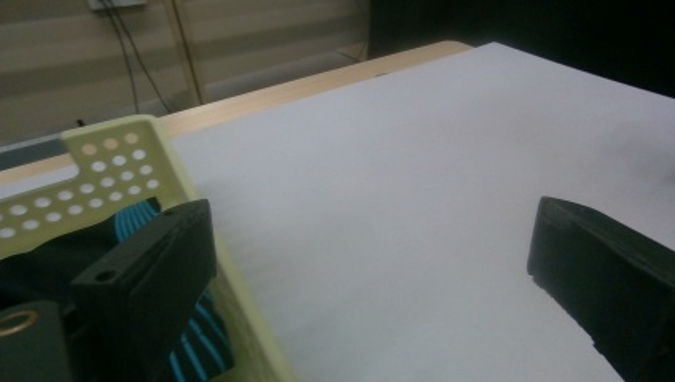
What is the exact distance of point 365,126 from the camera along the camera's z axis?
1.394 ft

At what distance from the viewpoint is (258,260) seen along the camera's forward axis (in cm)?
27.2

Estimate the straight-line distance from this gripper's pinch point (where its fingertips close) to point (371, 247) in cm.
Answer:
17.4

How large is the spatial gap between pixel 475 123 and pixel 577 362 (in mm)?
294

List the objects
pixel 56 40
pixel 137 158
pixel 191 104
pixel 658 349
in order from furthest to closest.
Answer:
1. pixel 191 104
2. pixel 56 40
3. pixel 137 158
4. pixel 658 349

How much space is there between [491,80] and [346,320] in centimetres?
45.9

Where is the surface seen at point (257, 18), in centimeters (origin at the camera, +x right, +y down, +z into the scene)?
(-34.7, -74.2, 147.5)

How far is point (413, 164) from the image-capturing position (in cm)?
36.7

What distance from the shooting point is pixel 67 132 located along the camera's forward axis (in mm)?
256

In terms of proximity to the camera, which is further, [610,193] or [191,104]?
[191,104]

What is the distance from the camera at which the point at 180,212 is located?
8.4 cm

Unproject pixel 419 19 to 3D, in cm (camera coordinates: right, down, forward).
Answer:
(32.8, -69.0, 138.5)

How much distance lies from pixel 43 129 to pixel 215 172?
1.235m

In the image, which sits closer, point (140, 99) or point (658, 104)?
point (658, 104)

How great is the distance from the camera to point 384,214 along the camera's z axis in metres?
0.312

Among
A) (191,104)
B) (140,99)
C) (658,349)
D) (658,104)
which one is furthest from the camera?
(191,104)

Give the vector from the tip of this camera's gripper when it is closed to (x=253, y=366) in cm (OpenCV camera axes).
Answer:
(-5.5, 8.8, 7.3)

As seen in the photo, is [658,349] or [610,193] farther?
[610,193]

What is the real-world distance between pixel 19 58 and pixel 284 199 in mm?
1250

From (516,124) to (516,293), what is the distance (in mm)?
261

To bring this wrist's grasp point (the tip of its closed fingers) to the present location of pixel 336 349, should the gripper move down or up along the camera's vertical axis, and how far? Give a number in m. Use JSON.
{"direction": "down", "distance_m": 0.093}

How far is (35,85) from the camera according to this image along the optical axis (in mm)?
1108

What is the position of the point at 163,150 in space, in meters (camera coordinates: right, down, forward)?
(-0.128, -0.030, 0.253)

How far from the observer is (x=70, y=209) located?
277 mm

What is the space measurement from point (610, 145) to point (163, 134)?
47.3 centimetres

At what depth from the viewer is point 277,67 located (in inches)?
65.23

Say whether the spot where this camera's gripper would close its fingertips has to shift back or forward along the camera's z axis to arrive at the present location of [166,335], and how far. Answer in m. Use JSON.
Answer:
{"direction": "back", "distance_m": 0.044}
